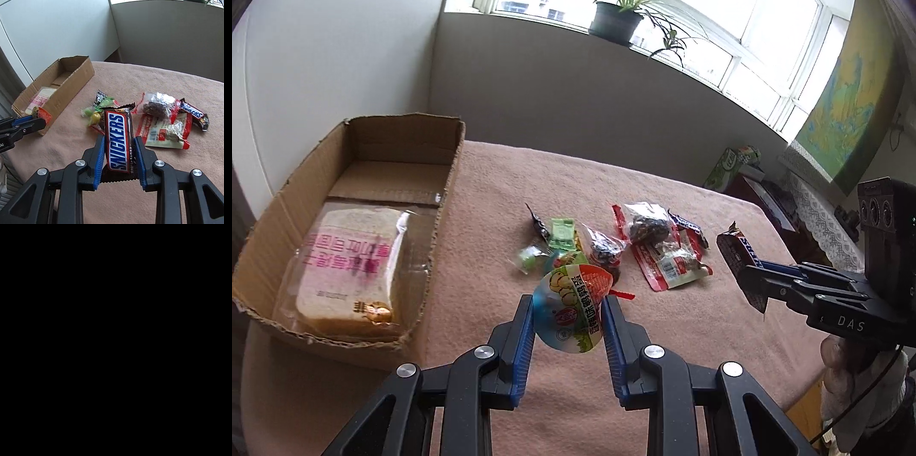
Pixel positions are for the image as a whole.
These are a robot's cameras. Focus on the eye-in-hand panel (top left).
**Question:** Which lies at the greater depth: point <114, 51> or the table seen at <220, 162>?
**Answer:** point <114, 51>

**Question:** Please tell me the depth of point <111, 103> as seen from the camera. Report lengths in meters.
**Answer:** 0.280 m

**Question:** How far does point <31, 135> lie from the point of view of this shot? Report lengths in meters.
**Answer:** 0.295 m

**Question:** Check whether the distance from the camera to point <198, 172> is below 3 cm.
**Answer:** no

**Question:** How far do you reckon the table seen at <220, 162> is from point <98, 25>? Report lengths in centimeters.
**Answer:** 76.6 cm

